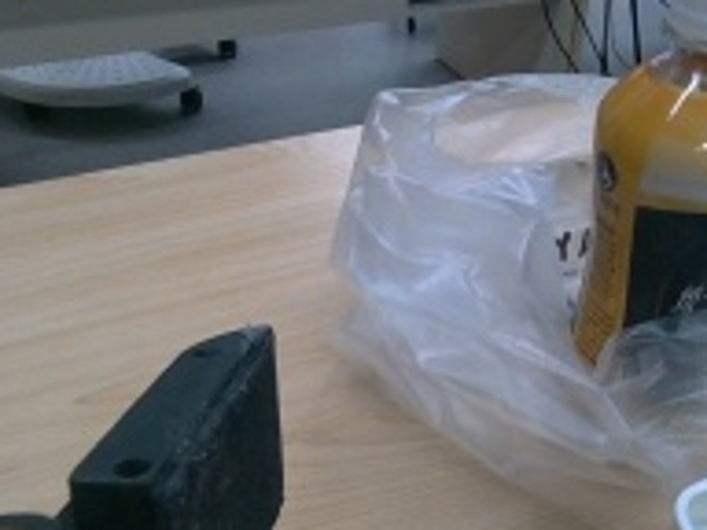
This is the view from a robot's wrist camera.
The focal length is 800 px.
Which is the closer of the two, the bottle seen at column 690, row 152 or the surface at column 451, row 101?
the bottle seen at column 690, row 152
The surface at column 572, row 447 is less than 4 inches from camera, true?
no
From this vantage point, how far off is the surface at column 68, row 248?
15.7 inches
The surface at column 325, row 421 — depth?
11.7 inches
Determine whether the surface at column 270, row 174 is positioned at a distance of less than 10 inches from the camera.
no
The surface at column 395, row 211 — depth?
10.0 inches
